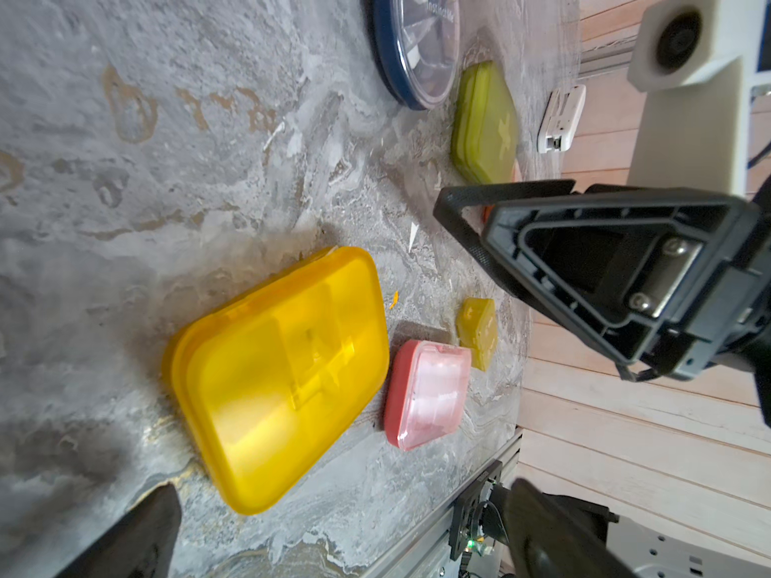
Left/right offset of the glossy yellow pillbox at 279,377 with respect to the end effector? No need to be exact. Write numbers in words. -> Left by two centimetres
Check the distance from my fingertips to the lime-olive pillbox at 485,125. No need to be exact. Write numbers in words. -> Twenty-five centimetres
At what distance from the camera does the glossy yellow pillbox at 279,377 appear? No need to be exact. Write numbers in words. -> Twelve centimetres
In the wrist camera image, does the gripper need to move up or down to point straight at the glossy yellow pillbox at 279,377? -> Up
